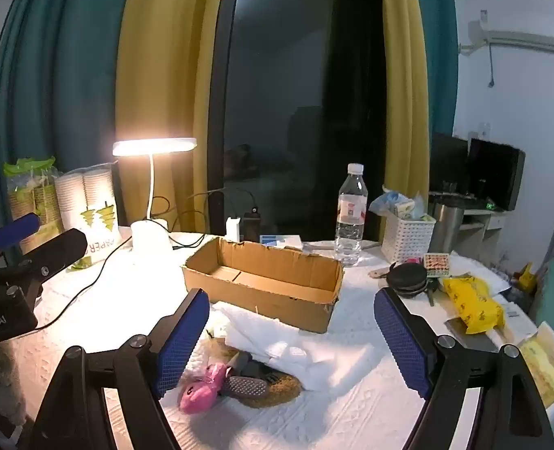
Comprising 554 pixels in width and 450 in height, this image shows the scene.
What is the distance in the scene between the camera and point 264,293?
0.35 m

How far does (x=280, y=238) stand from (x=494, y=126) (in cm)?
200.3

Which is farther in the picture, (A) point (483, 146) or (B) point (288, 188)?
(A) point (483, 146)

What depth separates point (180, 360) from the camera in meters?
0.08

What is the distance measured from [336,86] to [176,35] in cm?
71.9

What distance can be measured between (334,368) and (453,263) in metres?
0.38

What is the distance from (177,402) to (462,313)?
0.46 metres

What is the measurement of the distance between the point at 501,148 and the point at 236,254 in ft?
6.10

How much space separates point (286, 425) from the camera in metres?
0.21

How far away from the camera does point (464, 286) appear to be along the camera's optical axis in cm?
36.1

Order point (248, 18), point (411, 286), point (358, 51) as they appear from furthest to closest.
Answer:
1. point (358, 51)
2. point (248, 18)
3. point (411, 286)

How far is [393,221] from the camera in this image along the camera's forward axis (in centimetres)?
54.6

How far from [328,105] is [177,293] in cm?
95.1

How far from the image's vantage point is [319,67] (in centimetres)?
92.2

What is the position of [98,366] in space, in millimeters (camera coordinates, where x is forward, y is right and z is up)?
(59, -62, -48)

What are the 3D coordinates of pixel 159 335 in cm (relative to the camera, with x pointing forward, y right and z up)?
(7.8, -4.4, -4.0)

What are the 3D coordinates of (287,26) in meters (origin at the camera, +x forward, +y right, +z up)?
(0.806, 0.030, 0.828)

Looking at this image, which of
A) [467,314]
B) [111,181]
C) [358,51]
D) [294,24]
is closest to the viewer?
[467,314]

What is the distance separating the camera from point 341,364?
29.8 centimetres

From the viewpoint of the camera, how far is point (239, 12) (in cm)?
70.8

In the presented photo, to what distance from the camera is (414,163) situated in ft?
3.27

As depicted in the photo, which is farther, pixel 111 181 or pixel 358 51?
pixel 358 51

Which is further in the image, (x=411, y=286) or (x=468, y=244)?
(x=468, y=244)
